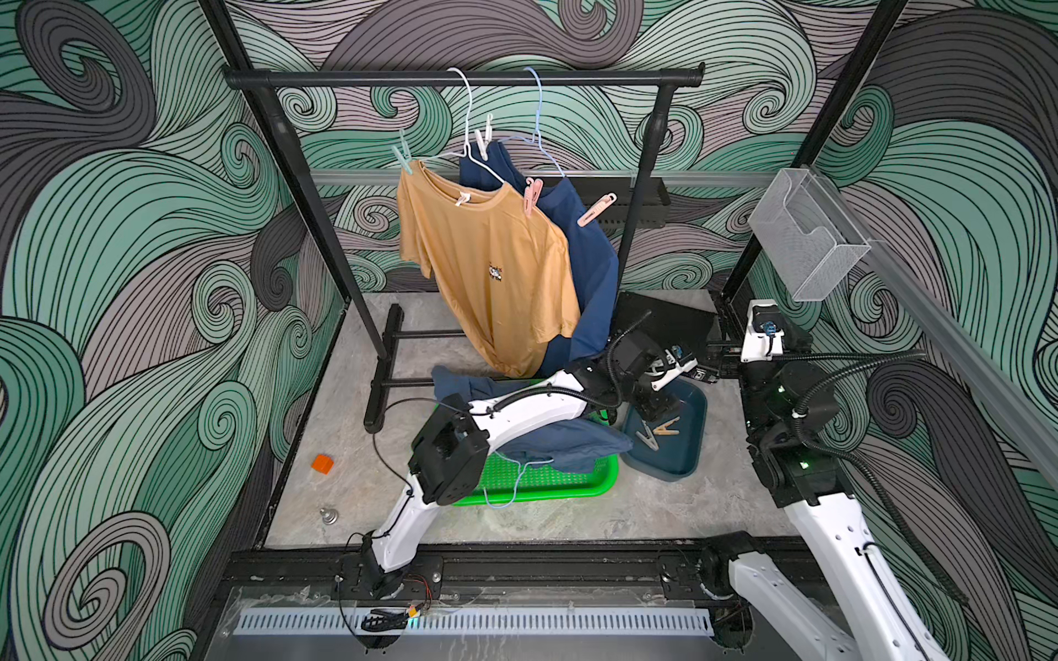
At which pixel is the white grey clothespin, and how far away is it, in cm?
(649, 438), 91.8 cm
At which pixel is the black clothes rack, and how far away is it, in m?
(382, 383), 0.988 m
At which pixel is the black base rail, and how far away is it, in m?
(526, 575), 0.762 m
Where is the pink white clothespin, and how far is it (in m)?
(591, 213), 0.597 m
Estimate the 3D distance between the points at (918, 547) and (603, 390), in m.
0.38
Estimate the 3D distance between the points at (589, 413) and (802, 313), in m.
0.68
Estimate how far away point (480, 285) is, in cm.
84.6
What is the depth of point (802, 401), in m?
0.46
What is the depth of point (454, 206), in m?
0.71
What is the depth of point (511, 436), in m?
0.55
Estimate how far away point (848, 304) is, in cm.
82.9
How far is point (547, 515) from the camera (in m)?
0.83
